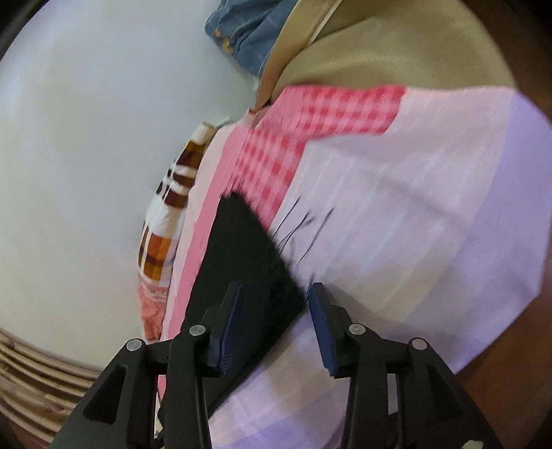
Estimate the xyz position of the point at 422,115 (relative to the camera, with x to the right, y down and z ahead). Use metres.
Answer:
(0.130, -0.099, 0.142)

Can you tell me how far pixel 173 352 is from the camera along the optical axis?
0.064 m

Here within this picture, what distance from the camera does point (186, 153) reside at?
0.584 meters

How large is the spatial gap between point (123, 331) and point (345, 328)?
1.277 meters

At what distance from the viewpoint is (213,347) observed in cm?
7.2

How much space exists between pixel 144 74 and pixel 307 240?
2.587ft

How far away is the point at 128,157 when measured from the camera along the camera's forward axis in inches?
23.61

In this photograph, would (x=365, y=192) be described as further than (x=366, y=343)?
Yes

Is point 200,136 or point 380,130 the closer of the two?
point 380,130

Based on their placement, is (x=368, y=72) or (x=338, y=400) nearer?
(x=338, y=400)

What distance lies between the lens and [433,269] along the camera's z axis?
0.076 meters

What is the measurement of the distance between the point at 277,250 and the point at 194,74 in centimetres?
72.8

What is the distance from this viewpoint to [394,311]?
8.5 centimetres

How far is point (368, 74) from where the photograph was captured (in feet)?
0.647

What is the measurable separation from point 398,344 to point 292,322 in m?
0.076

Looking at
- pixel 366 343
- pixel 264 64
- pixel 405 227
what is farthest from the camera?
pixel 264 64

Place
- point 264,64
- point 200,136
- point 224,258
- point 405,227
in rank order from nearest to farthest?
1. point 405,227
2. point 224,258
3. point 264,64
4. point 200,136

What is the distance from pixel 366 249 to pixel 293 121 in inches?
10.77

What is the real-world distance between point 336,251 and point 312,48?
1.035ft

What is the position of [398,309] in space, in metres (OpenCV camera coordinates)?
(0.058, 0.039, 0.084)

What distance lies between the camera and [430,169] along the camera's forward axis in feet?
0.276

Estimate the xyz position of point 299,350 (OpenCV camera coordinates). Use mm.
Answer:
(15, 79, 120)

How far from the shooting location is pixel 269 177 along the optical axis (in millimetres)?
202
